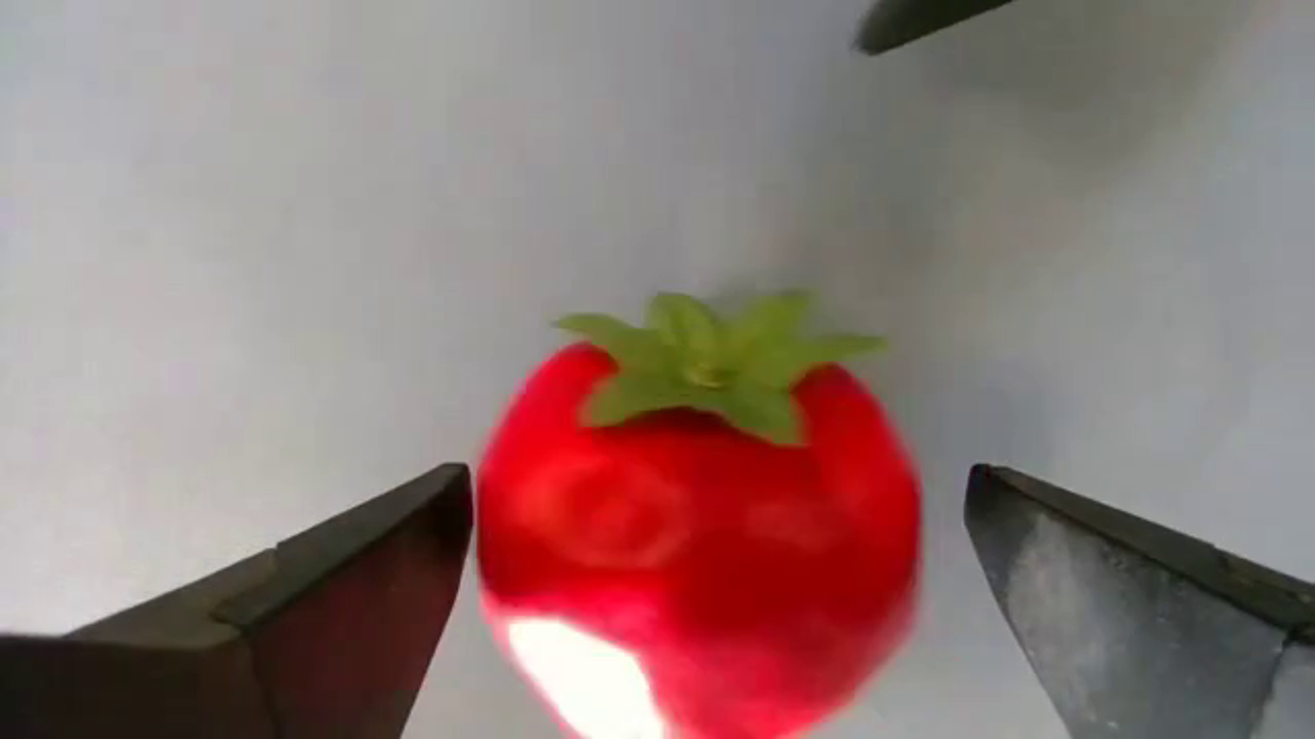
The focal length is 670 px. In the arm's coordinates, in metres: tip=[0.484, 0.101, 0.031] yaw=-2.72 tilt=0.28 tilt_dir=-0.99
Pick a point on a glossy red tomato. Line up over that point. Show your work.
Glossy red tomato: at (699, 555)
Going straight down, the gripper lands at: (724, 493)
Offset right in the image ≈ -0.004 m
Offset up in the image ≈ -0.002 m
Image right, in the arm's axes = (cos(yaw), sin(yaw)) = (cos(-2.72), sin(-2.72)) = (-0.912, -0.409)
Image up, in the arm's axes = (-sin(yaw), cos(yaw)) = (0.409, -0.912)
Move = offset right * image right + offset up * image up = -0.004 * (-0.912, -0.409) + (-0.002) * (0.409, -0.912) = (0.003, 0.003) m
New position = tip + move = (0.484, 0.101) + (0.003, 0.003) = (0.487, 0.104) m
Length of the move = sqrt(0.003^2 + 0.003^2) = 0.004 m
Already lined up (within 0.02 m)? 0.004 < 0.02, so yes
